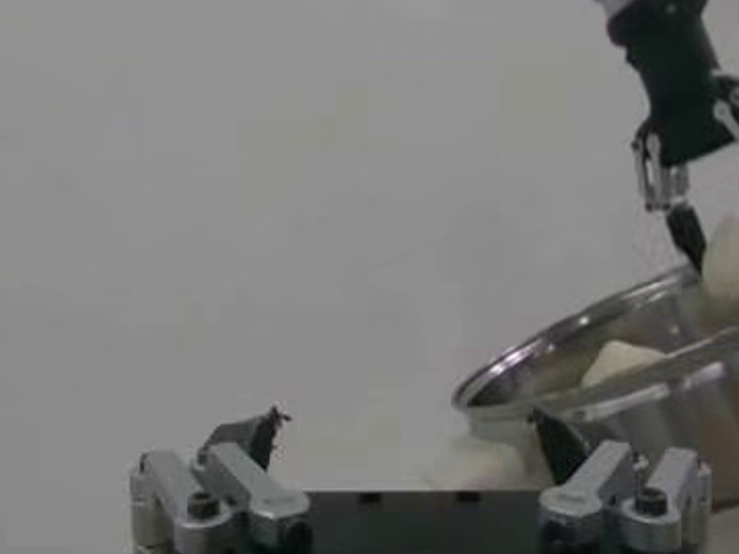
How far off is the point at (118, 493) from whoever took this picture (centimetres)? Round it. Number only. 63
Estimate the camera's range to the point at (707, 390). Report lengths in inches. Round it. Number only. 12
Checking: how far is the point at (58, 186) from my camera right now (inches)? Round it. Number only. 26
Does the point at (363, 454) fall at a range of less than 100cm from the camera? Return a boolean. True
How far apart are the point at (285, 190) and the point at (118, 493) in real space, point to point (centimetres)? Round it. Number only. 33
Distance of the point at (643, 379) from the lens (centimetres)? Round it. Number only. 31
